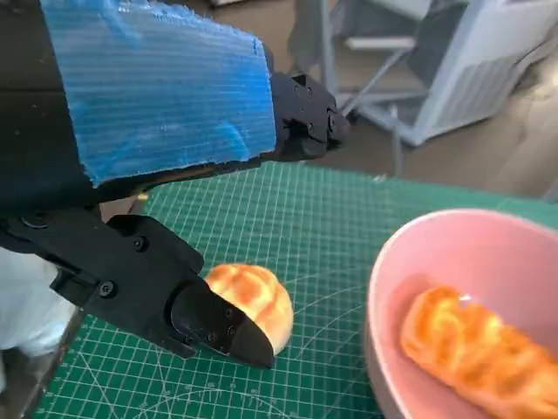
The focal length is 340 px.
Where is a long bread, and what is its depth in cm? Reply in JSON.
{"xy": [475, 349], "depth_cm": 21.9}
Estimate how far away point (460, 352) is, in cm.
22.1
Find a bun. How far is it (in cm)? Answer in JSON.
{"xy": [257, 292], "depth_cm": 24.8}
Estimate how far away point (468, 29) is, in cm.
100.4
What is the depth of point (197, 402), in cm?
24.1
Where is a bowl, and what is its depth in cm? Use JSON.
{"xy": [453, 254], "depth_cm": 26.9}
